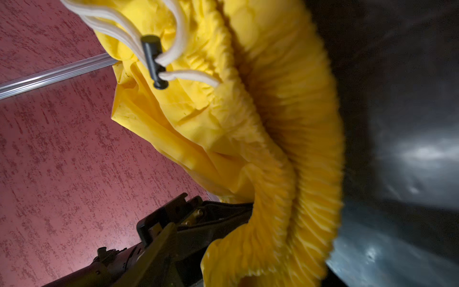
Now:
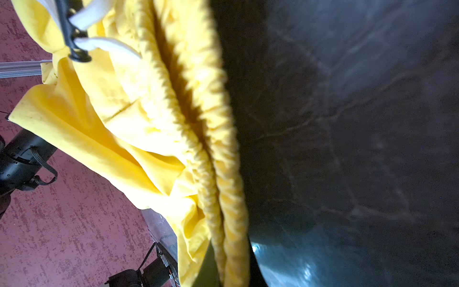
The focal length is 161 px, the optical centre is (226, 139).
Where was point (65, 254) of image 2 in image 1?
[148, 206]
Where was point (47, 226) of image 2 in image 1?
[135, 185]
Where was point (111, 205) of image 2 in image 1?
[176, 172]
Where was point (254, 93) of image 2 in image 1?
moved
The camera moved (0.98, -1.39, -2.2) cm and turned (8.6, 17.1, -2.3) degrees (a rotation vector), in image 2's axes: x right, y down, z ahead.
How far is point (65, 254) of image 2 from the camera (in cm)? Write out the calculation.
Same point in image 1: (148, 206)
Lens distortion: small, but non-square pixels can throw off triangulation
Depth by eye: about 57.5 cm
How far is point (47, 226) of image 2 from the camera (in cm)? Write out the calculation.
Same point in image 1: (135, 185)
Lens distortion: small, but non-square pixels can throw off triangulation
Depth by eye: about 56.5 cm
